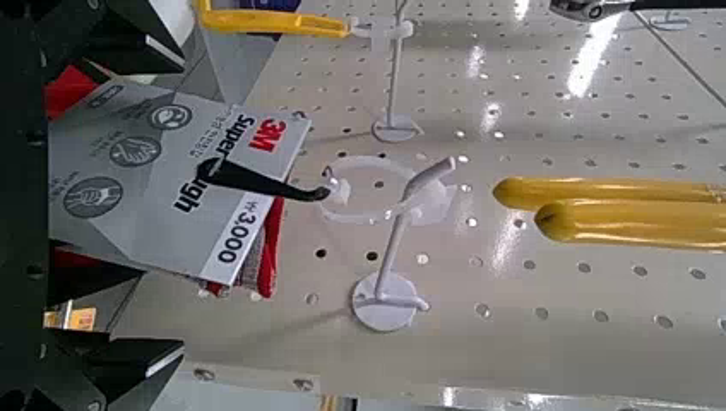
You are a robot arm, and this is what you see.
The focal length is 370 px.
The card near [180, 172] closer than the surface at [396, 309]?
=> yep
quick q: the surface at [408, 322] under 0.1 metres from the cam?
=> nope
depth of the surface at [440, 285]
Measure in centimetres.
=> 19.6
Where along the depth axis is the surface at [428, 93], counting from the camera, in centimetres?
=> 31.9
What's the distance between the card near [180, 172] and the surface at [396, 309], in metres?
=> 0.116
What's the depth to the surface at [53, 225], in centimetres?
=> 10.6
